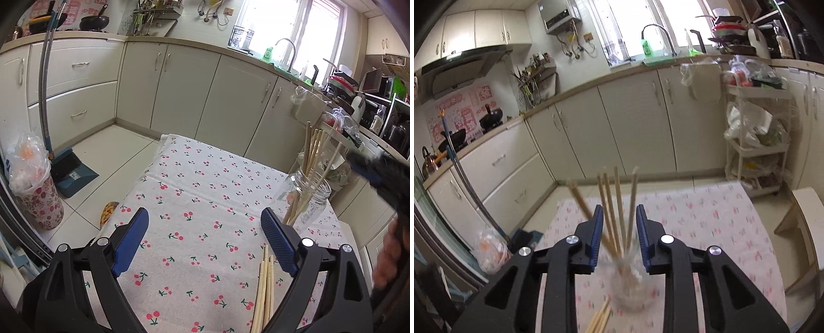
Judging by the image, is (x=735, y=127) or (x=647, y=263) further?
(x=735, y=127)

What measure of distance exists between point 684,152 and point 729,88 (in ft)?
1.67

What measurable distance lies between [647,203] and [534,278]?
0.34 m

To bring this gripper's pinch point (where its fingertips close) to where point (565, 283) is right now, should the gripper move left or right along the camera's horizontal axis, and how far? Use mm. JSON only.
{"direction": "left", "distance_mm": 22}

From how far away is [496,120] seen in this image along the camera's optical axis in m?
1.04

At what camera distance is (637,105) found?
0.86 meters

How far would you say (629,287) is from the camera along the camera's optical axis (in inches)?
7.88

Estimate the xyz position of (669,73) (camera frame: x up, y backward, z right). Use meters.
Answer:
(0.523, -0.694, 0.264)

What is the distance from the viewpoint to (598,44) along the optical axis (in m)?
1.12

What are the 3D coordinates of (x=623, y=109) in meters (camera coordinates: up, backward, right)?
(0.378, -0.904, 0.019)

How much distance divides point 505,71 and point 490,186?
4.951ft

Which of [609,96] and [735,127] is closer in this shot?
[735,127]

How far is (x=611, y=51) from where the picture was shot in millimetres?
1183

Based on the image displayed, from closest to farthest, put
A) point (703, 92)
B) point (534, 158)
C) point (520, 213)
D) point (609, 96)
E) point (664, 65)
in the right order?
point (703, 92) → point (664, 65) → point (609, 96) → point (520, 213) → point (534, 158)

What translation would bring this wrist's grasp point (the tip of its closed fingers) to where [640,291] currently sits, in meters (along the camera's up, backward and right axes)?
(-0.155, -0.069, 0.031)

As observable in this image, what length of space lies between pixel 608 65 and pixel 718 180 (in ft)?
4.39

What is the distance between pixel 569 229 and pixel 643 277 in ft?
0.76

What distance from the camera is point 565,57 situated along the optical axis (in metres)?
1.24

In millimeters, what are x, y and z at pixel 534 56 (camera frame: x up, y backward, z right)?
(1295, -1215, -970)

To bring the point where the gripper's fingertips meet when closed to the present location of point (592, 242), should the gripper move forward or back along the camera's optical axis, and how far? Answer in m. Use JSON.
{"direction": "back", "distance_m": 0.053}

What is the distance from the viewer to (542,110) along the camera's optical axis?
1062mm

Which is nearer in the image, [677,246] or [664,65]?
[677,246]

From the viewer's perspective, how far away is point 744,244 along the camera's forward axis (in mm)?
192

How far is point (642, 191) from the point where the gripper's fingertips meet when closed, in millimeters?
980

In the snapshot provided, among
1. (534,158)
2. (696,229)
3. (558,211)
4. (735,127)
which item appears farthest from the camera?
(534,158)

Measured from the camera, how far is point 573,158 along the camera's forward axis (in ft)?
4.07

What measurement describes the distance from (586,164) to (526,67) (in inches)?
55.90
